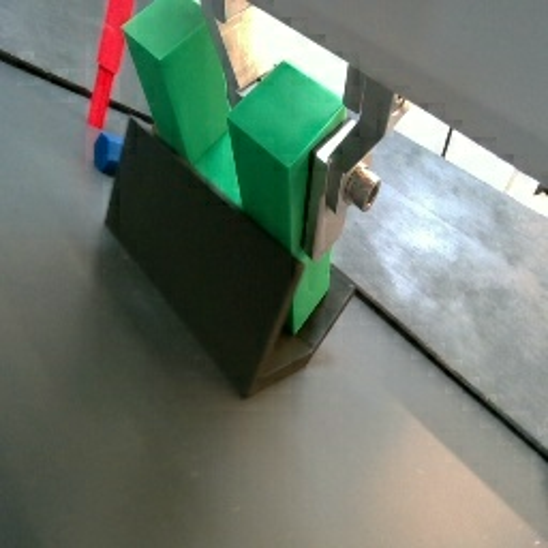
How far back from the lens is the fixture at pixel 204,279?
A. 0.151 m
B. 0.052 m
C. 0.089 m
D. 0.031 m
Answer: A. 0.151 m
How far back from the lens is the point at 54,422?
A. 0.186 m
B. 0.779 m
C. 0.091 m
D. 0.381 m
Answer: C. 0.091 m
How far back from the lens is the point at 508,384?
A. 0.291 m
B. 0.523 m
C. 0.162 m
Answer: A. 0.291 m
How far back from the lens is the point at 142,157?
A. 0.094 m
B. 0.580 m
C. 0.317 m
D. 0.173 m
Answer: D. 0.173 m
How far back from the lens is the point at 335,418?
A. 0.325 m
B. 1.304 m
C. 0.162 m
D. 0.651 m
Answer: C. 0.162 m
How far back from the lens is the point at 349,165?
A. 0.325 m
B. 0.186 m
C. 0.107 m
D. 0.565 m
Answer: C. 0.107 m
